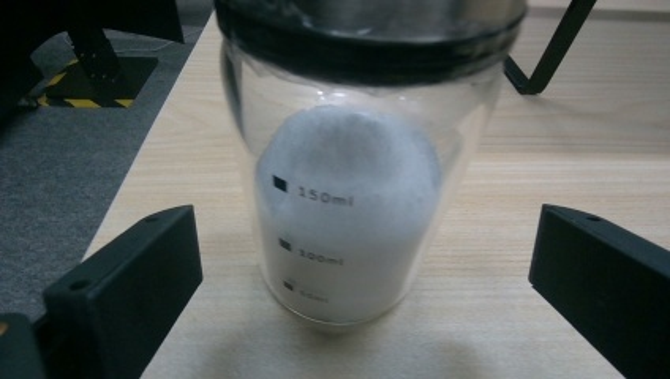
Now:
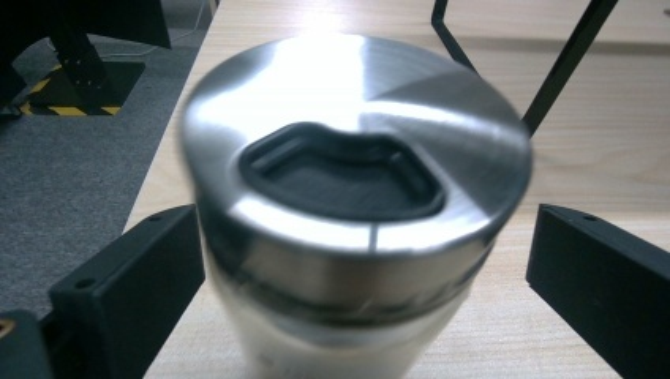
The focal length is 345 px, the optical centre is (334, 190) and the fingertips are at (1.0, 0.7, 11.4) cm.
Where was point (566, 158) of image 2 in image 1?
[583, 107]
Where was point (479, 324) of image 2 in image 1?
[489, 245]
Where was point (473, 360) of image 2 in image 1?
[482, 277]
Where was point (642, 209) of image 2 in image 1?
[665, 152]
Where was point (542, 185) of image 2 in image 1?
[559, 129]
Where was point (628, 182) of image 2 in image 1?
[648, 128]
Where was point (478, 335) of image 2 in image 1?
[488, 253]
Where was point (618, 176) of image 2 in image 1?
[638, 123]
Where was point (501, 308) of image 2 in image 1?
[513, 232]
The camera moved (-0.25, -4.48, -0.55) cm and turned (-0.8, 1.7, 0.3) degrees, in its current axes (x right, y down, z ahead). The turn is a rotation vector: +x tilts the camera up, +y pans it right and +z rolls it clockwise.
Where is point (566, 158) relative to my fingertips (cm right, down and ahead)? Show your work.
Match in image 1: (583, 107)
Lens distortion: small
With the camera's turn undone = (583, 107) rotated by (0.8, -1.7, -0.3) degrees = (568, 102)
Disparity in y = 102 − 158 = -56 px
Pixels from centre = 102 − 190 = -88 px
Depth = (focal length × move down − pixels from centre × move ahead) / disparity = (345 × (-4.48) − (-88) × (-0.55)) / (-56) = (-1545.6 − 48.4) / (-56) = -1594 / (-56) = 28.5 cm
Right of the camera ≈ 19.3 cm
Down from the camera ≈ -2.6 cm
From the fingertips = (right, down, depth) − fingertips = (19.3, -2.6, 28.5) − (1.0, 0.7, 11.4) = (18.3, -3.3, 17.1) cm
Between the fingers? no
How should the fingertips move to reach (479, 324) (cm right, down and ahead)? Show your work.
Match in image 1: (489, 245)
Lens distortion: small
With the camera's turn undone = (489, 245) rotated by (0.8, -1.7, -0.3) degrees = (477, 239)
Disparity in y = 239 − 324 = -85 px
Pixels from centre = 239 − 190 = 49 px
Depth = (focal length × move down − pixels from centre × move ahead) / disparity = (345 × (-4.48) − 49 × (-0.55)) / (-85) = (-1545.6 − (-26.95)) / (-85) = -1518.65 / (-85) = 17.9 cm
Right of the camera = (x − centre x) × depth / focal length = (479 − 334) × 17.9 / 345 = 7.5 cm
Down from the camera = (y − centre y) × depth / focal length = (324 − 190) × 17.9 / 345 = 7.0 cm
From the fingertips = (right, down, depth) − fingertips = (7.5, 7.0, 17.9) − (1.0, 0.7, 11.4) = (6.5, 6.3, 6.5) cm
Between the fingers? no
